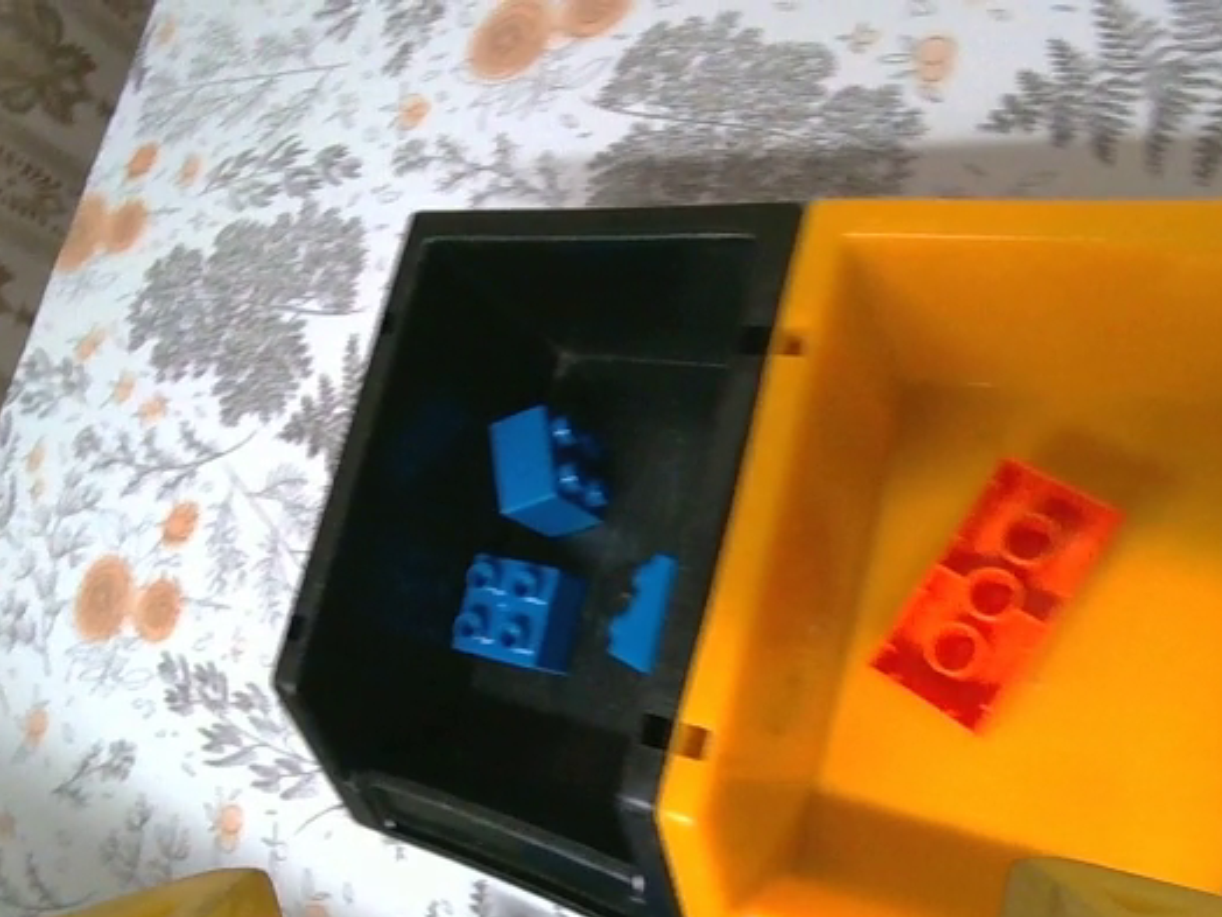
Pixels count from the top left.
1. How long is the red brick please? I need it in inches. Return JSON.
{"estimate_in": 2.4}
2. Which is closer to where the photo was taken from, the orange-yellow bin seen at <1183, 726> or the black bin seen at <418, 526>? Return JSON.
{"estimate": "orange-yellow bin"}
3. How wide must the gripper open to fit around the red brick? I need it in inches. Return JSON.
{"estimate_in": 1.2}
